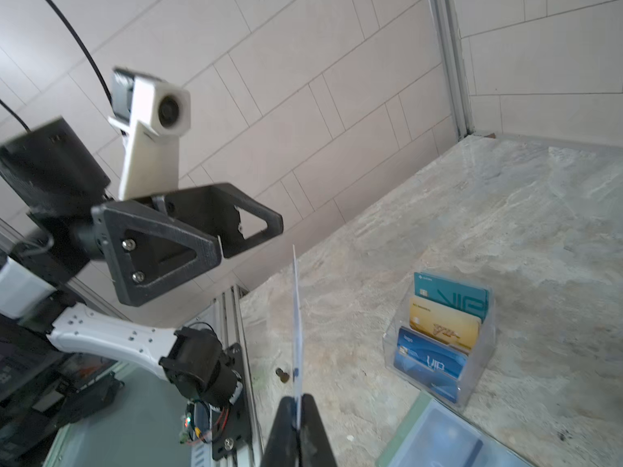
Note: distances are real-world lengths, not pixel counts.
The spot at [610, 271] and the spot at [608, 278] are 12 mm apart.
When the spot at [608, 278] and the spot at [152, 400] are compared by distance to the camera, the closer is the spot at [608, 278].
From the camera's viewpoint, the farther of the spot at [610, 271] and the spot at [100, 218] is the spot at [610, 271].
